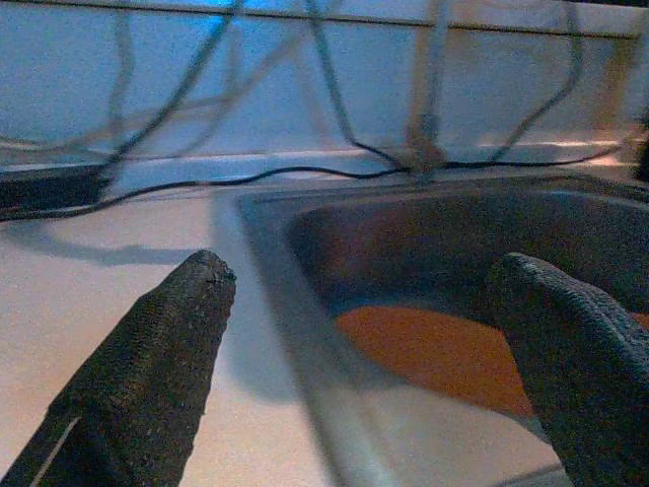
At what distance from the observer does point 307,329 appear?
0.849ft

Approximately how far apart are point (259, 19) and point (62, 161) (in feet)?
0.870

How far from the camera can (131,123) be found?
1.467 feet

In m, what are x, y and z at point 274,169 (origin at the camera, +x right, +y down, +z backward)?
(-0.067, -0.101, -0.533)

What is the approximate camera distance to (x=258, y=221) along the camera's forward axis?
0.420m

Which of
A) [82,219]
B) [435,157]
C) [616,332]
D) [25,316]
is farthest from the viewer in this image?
[435,157]

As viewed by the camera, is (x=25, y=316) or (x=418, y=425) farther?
(x=25, y=316)

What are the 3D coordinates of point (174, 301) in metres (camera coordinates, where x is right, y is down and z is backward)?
(-0.028, 0.010, -0.075)

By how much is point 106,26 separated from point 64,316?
0.305m

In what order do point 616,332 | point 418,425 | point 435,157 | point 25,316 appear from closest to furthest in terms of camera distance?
point 616,332, point 418,425, point 25,316, point 435,157

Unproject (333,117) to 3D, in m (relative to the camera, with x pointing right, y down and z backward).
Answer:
(0.010, -0.171, -0.537)

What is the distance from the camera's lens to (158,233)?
1.264 feet

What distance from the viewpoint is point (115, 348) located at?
0.065 meters

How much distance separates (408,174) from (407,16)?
19.5cm

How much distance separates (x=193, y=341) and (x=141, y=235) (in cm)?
33.8

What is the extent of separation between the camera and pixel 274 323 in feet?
0.870

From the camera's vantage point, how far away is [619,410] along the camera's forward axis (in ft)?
0.202

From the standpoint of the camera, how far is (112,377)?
2.35 inches

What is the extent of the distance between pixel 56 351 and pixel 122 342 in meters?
0.212

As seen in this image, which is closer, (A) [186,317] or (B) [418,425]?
(A) [186,317]

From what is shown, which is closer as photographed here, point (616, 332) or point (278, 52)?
point (616, 332)

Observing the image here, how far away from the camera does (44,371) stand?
22.0cm

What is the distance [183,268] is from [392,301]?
1.543ft
